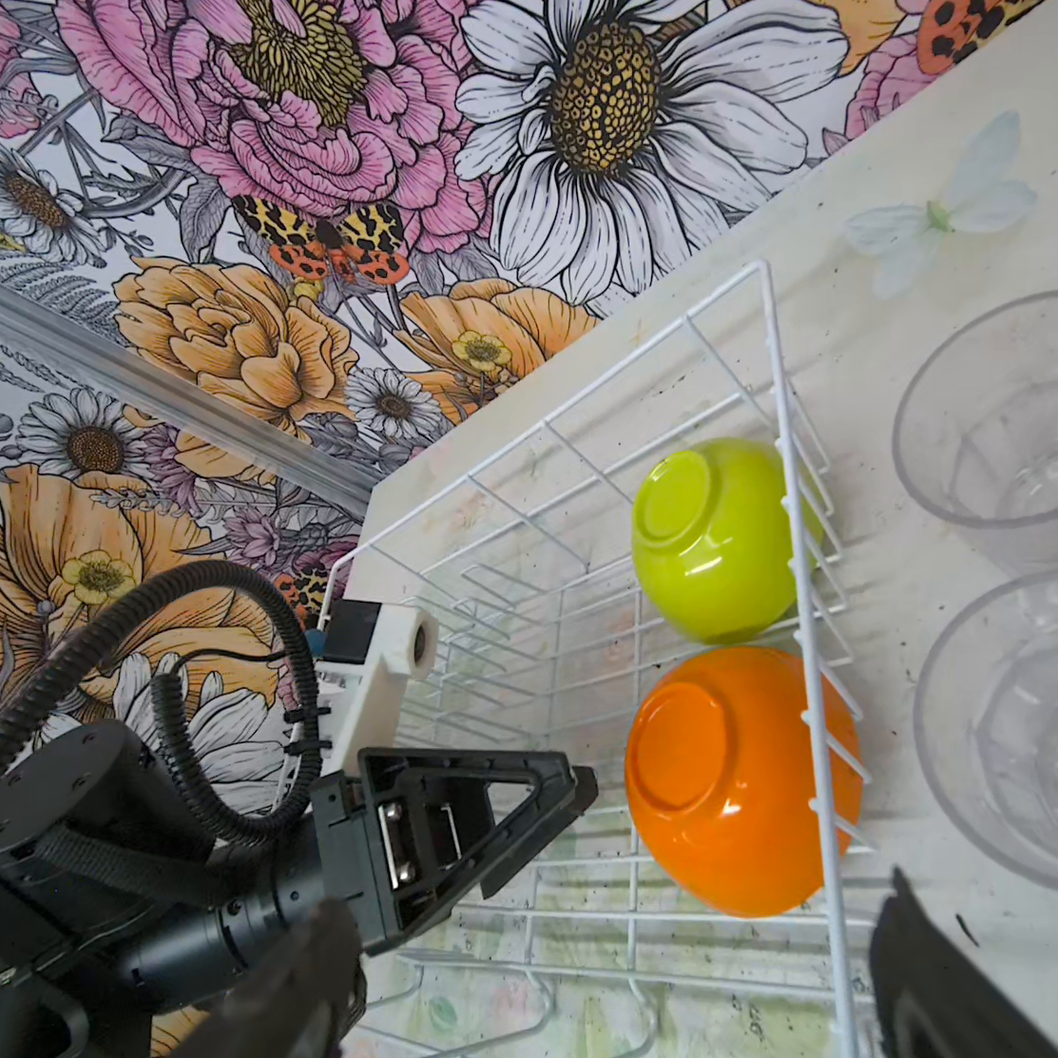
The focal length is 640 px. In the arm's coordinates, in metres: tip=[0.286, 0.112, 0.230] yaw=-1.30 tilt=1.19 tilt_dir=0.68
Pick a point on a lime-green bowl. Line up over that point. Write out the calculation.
Lime-green bowl: at (714, 541)
Spot straight below the gripper: (1032, 963)
Offset right in the picture ≈ -0.067 m
Offset up in the picture ≈ 0.167 m
Picture right, in the arm's axes = (cos(yaw), sin(yaw)) = (cos(-1.30), sin(-1.30)) = (0.267, -0.964)
Picture up, in the arm's axes = (-sin(yaw), cos(yaw)) = (0.964, 0.267)
Move = offset right × picture right + offset up × picture up = -0.067 × (0.267, -0.964) + 0.167 × (0.964, 0.267) = (0.143, 0.109) m
Target = tip + move = (0.286, 0.112) + (0.143, 0.109) = (0.429, 0.221) m
Length of the move = √(0.143² + 0.109²) = 0.180 m
Lined up before moving (within 0.02 m)? 0.180 ≥ 0.02, so no
